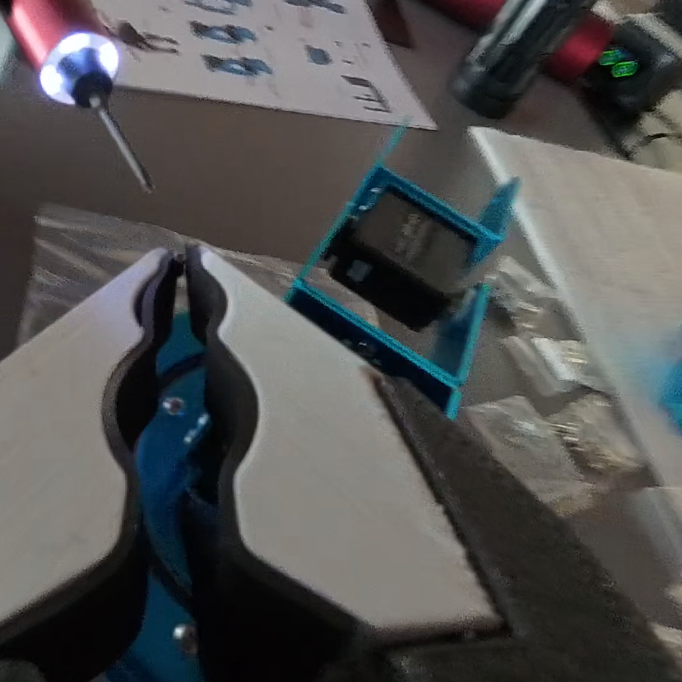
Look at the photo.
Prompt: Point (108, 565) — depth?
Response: 66 millimetres, roughly.

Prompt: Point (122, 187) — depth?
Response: 328 millimetres, roughly.

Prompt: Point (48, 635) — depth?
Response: 61 millimetres, roughly.

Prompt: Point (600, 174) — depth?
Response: 575 millimetres, roughly.

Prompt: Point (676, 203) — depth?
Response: 602 millimetres, roughly.

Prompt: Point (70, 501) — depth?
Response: 72 millimetres, roughly.

